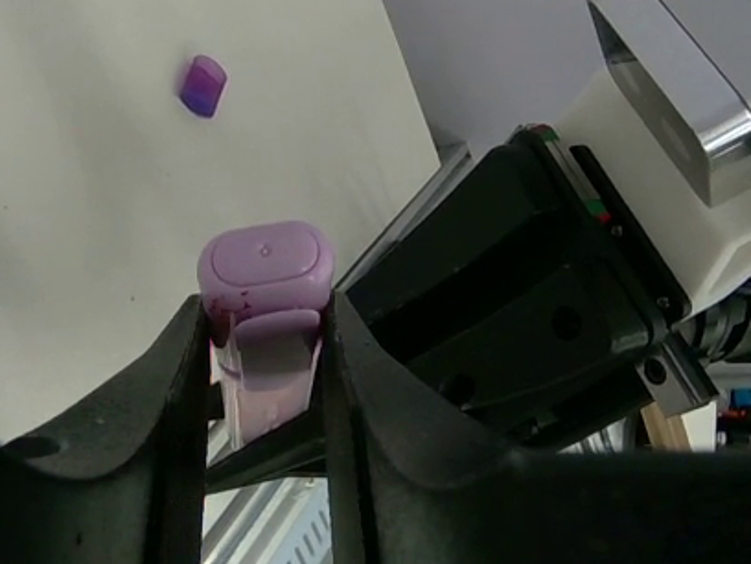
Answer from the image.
side-to-side offset of the small stubby purple cap from fingertips
=> left: 3.8 centimetres
how much further forward from the jaw tips to the small stubby purple cap
=> 27.0 centimetres
